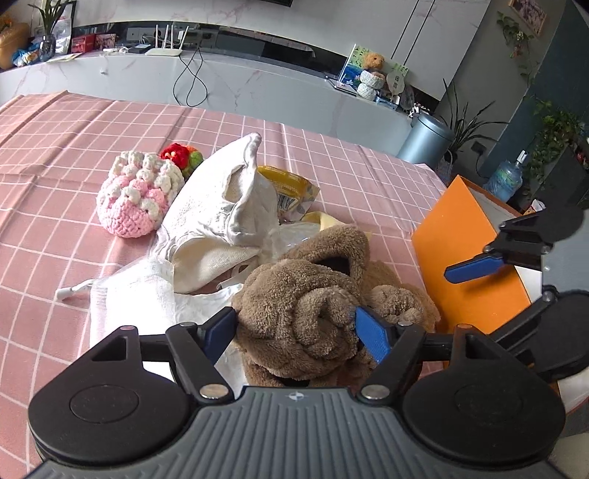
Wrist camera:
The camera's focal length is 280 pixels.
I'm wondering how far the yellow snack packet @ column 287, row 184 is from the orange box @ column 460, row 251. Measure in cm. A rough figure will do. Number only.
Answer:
20
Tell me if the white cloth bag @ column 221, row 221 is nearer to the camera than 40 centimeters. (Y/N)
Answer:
Y
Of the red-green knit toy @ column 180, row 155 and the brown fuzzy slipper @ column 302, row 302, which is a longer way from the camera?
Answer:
red-green knit toy
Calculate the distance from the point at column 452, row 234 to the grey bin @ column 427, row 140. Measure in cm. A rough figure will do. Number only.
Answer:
130
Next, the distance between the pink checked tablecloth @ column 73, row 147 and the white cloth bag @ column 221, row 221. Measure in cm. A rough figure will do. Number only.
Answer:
31
